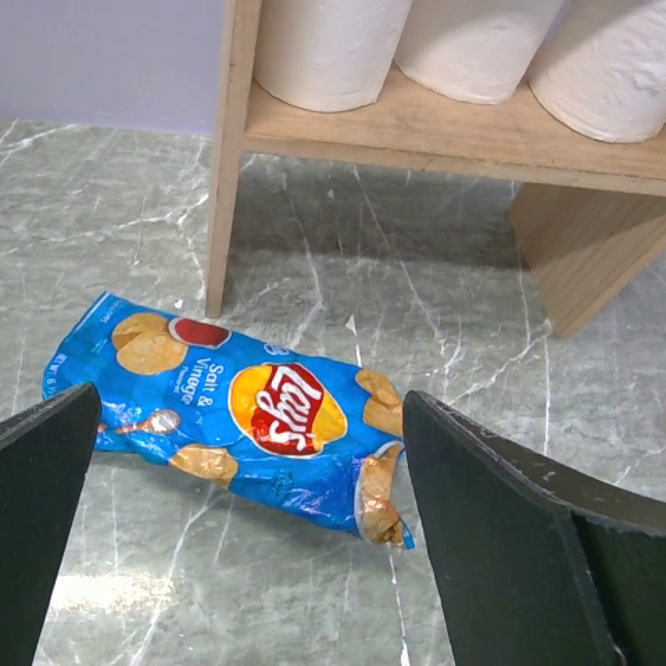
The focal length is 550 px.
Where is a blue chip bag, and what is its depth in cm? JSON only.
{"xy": [294, 430], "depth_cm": 40.6}
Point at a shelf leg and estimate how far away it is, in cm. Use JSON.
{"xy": [587, 242], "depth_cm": 55.6}
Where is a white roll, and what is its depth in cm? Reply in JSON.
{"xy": [325, 52], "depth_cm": 35.9}
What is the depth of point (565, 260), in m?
0.589
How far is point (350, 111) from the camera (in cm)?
40.0
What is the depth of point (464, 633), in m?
0.103
